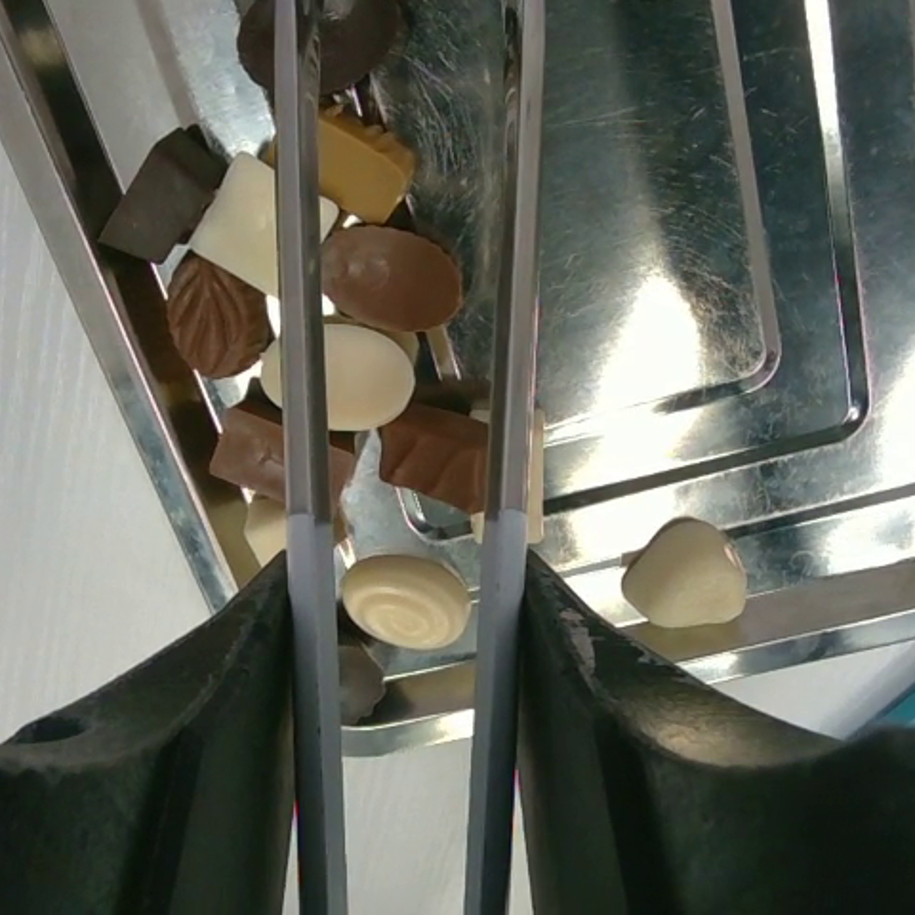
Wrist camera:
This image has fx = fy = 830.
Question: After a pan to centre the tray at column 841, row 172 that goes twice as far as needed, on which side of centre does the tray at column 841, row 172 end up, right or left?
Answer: left

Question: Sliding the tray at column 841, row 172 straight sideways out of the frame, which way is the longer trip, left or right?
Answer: left

